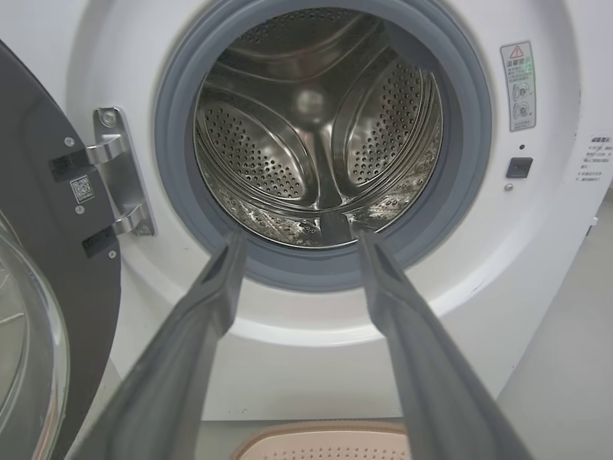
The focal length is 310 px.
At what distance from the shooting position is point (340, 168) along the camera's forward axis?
737 mm

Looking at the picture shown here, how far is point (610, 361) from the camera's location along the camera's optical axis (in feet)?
2.131

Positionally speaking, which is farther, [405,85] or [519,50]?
[405,85]

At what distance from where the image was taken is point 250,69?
2.023 ft

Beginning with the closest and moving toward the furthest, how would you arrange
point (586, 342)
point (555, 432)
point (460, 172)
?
1. point (460, 172)
2. point (555, 432)
3. point (586, 342)

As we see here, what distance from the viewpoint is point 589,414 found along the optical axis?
561mm

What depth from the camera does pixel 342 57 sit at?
61.0cm

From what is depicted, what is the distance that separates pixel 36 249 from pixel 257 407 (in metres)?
0.422

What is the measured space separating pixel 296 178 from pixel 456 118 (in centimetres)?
47.6

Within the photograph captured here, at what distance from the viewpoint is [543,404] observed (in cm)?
58.5

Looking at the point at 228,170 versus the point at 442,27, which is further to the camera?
the point at 228,170

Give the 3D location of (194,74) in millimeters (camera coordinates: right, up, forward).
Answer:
(-101, 140, 276)

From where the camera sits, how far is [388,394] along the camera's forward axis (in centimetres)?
50.8

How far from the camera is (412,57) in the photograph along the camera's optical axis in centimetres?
30.1

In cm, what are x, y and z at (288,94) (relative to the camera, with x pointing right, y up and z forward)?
(-3.9, 28.3, 64.4)

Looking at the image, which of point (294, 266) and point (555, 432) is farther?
point (555, 432)

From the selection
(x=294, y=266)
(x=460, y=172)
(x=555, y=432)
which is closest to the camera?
(x=460, y=172)

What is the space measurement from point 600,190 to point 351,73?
1.548 ft

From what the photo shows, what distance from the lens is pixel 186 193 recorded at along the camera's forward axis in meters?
0.340

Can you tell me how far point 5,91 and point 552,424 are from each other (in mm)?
867

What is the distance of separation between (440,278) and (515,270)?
3.41 inches

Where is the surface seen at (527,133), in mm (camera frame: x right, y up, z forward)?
(222, 97, 306)

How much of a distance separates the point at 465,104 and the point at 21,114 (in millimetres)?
365
